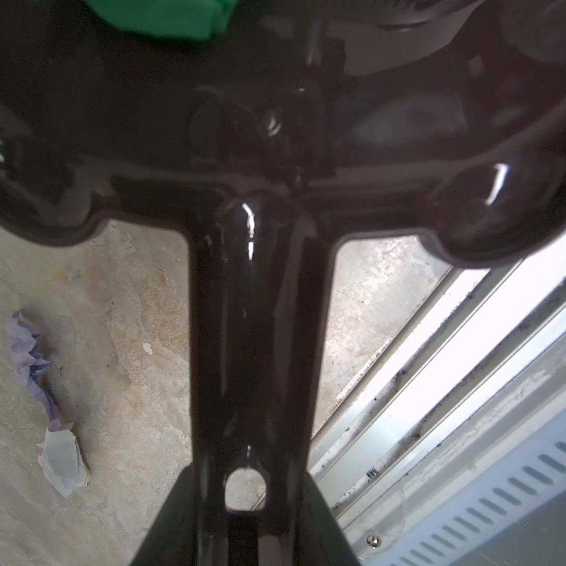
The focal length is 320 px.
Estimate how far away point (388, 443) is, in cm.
20.7
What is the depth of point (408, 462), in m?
0.208
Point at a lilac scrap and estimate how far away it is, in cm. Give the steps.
Position in the image: (31, 364)
Endpoints: (14, 374), (48, 368)
Apparent size = √((48 − 14)² + (374 − 368)²) = 35 px
True size ≈ 2.5 cm
Distance from the camera = focal length × true size ÷ apparent size = 320 × 2.5 ÷ 35 = 22.9 cm
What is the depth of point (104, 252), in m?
0.204
